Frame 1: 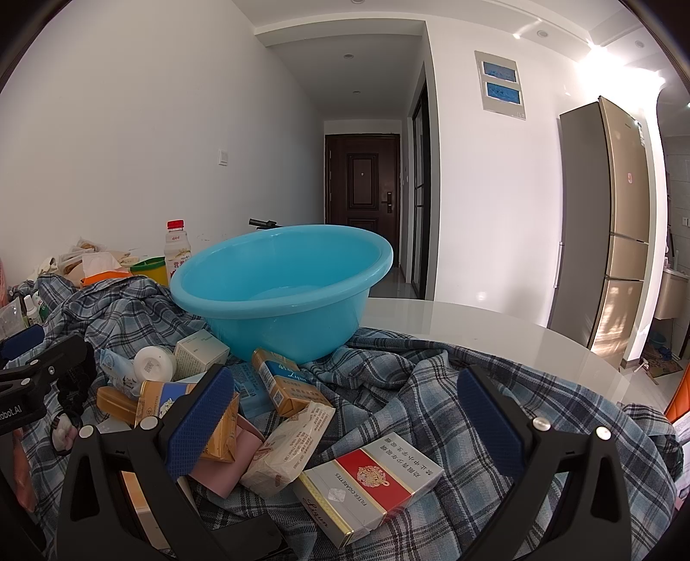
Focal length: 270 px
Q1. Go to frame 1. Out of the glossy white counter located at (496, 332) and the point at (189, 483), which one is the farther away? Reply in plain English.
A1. Out of the glossy white counter located at (496, 332) and the point at (189, 483), the one further from the camera is the glossy white counter located at (496, 332).

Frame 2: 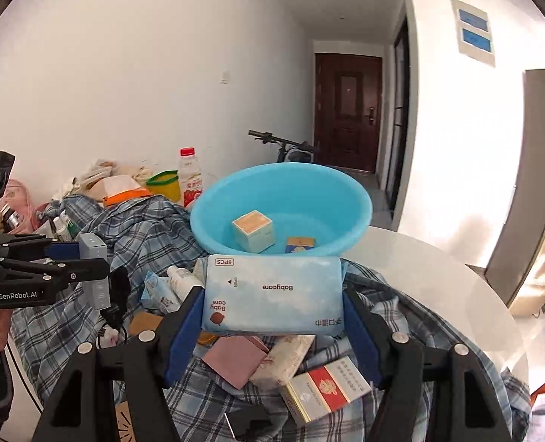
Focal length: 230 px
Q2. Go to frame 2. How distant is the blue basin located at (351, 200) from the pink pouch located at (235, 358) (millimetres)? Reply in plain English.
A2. The vector from the pink pouch located at (235, 358) to the blue basin located at (351, 200) has a length of 321 millimetres.

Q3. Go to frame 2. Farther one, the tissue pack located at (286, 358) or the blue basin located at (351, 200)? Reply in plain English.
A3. Of the tissue pack located at (286, 358) and the blue basin located at (351, 200), the more distant from the viewpoint is the blue basin.

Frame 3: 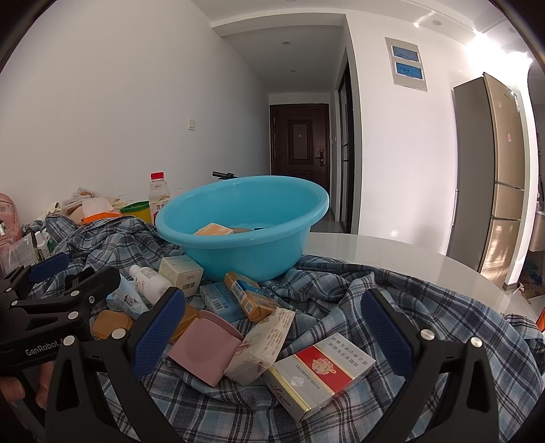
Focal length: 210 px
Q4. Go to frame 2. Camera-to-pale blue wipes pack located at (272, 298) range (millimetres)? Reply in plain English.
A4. Measured from the camera, the pale blue wipes pack located at (272, 298) is 108 millimetres away.

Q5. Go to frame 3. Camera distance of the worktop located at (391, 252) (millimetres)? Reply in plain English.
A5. In camera coordinates, the worktop located at (391, 252) has a depth of 442 millimetres.

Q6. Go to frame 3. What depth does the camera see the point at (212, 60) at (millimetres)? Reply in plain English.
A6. The point at (212, 60) sits 1441 millimetres from the camera.

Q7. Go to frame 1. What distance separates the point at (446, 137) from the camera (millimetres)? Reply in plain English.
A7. The distance from the camera to the point at (446, 137) comes out to 1333 millimetres.

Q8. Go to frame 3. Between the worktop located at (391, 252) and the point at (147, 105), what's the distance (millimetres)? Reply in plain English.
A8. The worktop located at (391, 252) and the point at (147, 105) are 1330 millimetres apart.

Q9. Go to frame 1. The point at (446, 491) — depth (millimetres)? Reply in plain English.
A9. As far as I can tell, the point at (446, 491) is 142 millimetres from the camera.

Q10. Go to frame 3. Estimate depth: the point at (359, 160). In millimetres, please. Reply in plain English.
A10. The range from the camera to the point at (359, 160) is 1515 millimetres.

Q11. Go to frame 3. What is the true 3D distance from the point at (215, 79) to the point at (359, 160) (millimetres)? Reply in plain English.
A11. From the point at (215, 79) to the point at (359, 160) it is 1524 millimetres.

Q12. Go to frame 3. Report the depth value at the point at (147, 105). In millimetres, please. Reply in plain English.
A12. The point at (147, 105) appears at a camera distance of 886 millimetres.

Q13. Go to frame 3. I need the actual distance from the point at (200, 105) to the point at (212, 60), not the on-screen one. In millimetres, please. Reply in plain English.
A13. Measured in 3D, the distance from the point at (200, 105) to the point at (212, 60) is 574 millimetres.

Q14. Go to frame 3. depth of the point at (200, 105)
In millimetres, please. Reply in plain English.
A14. As far as I can tell, the point at (200, 105) is 1441 millimetres from the camera.

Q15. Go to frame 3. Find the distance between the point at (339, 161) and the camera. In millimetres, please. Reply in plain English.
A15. The distance between the lens and the point at (339, 161) is 3159 millimetres.

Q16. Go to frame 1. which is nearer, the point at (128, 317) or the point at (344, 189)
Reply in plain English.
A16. Of the point at (128, 317) and the point at (344, 189), the one in front from the camera's view is the point at (128, 317).

